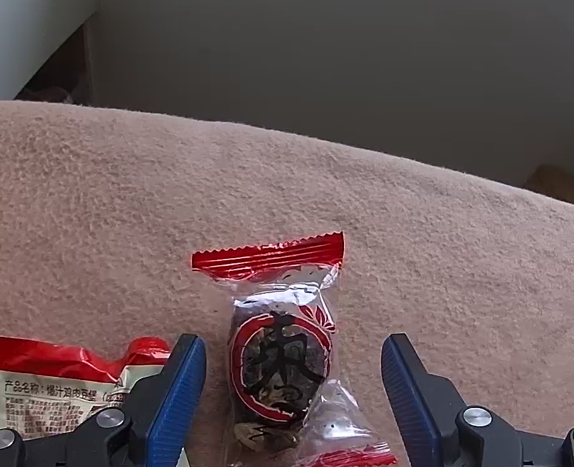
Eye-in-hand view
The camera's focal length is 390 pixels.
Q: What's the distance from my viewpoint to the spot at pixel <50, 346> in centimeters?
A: 11.2cm.
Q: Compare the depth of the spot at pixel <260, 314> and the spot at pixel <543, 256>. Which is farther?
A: The spot at pixel <543, 256>.
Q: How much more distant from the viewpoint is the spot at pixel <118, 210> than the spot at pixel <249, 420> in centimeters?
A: 5.2cm.
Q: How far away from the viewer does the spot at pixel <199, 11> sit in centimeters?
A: 54.1cm.
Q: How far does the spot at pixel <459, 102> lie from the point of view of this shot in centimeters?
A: 66.3cm.
